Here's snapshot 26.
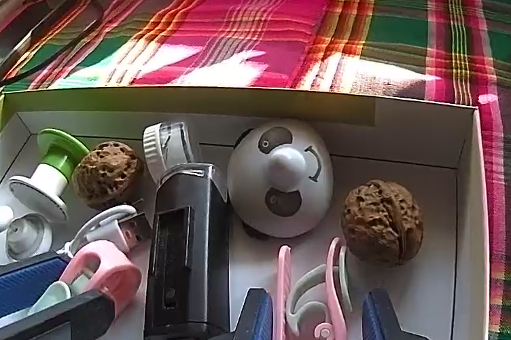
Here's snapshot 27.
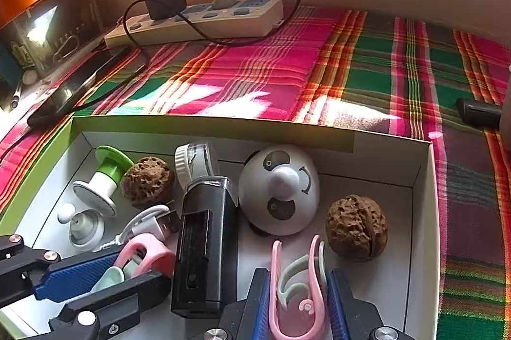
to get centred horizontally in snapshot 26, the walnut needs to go left.
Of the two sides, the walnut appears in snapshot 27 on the right.
